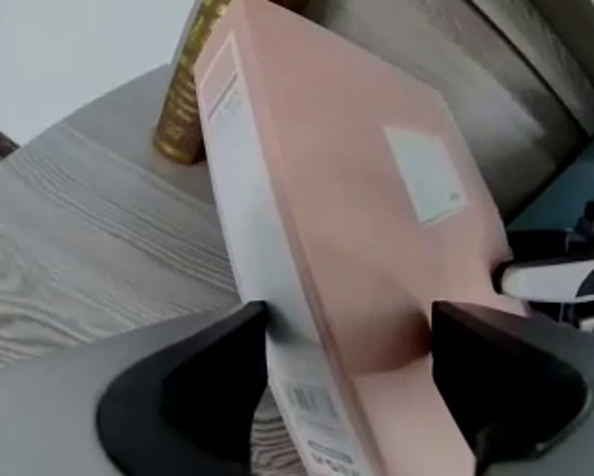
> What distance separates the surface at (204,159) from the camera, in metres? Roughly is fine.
About 0.26 m.
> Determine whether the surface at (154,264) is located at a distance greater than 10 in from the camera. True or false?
False.
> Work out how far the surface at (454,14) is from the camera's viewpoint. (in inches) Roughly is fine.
About 9 in.
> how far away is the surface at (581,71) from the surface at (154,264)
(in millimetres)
About 538 mm.
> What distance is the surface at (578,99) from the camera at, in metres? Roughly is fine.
About 0.25 m.
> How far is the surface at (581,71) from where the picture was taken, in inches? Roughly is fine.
About 9 in.
